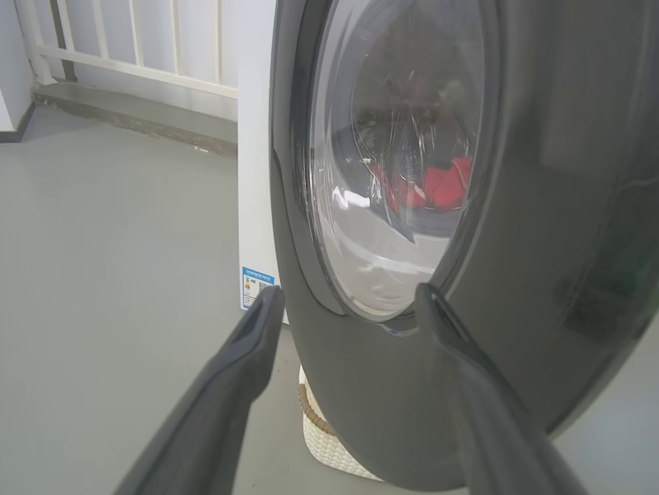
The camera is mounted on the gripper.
Estimate how far from the lens the white railing at [136, 41] is. Report lengths in centimetres. Number only.
106.5

is the spot at pixel [209, 151] nearer to camera compared to the spot at pixel [575, 437]
Return a boolean.
False

Depth reading at the spot at pixel [65, 339] (centimetres)? Number only.
61.7

what's the gap in depth from the spot at pixel [157, 20] to the spot at pixel [58, 102]
Report lengths in centimetres. Number only.
18.7

Estimate depth: the spot at pixel [21, 124]. Report lengths in centimetres. Number only.
110.2

